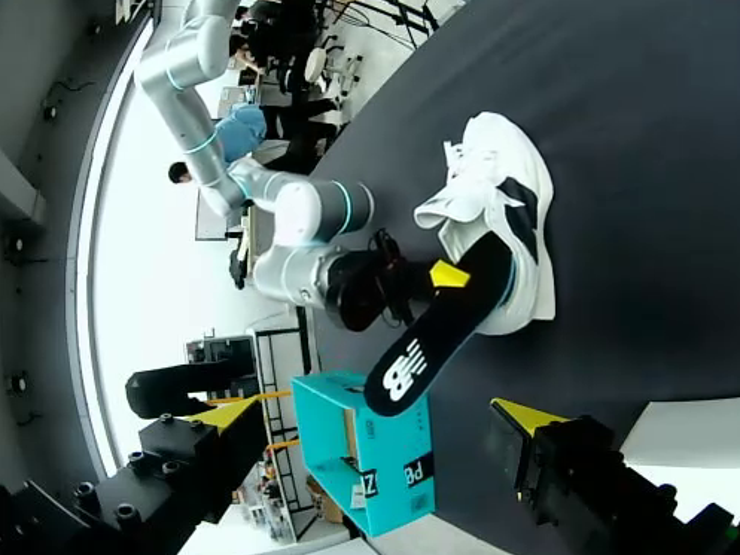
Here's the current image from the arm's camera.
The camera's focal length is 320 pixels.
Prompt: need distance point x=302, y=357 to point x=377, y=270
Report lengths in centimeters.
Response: 322.8 centimeters

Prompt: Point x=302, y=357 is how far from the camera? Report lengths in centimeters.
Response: 338.7 centimeters

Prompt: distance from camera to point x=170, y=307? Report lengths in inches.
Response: 106.0 inches

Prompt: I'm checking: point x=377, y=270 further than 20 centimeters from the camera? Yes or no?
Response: Yes

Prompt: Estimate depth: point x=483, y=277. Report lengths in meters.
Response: 0.319 meters

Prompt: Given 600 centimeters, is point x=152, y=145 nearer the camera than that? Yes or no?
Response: Yes

